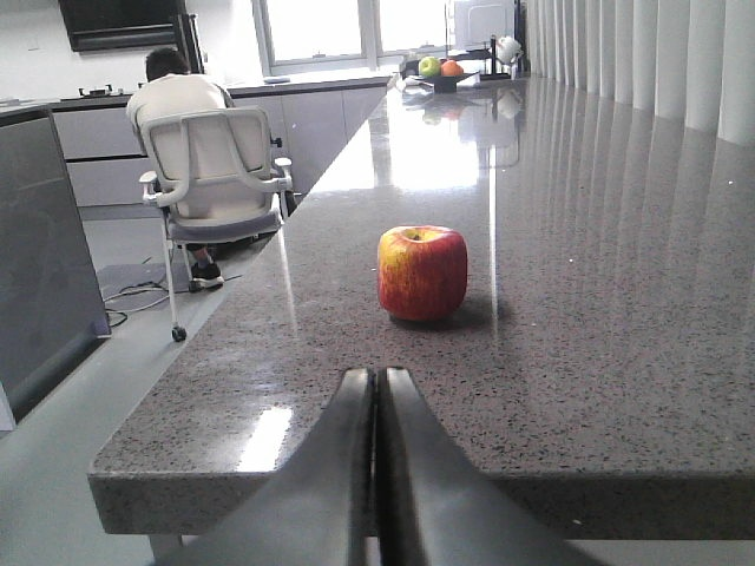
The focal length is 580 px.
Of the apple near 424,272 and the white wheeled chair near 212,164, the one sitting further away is the white wheeled chair.
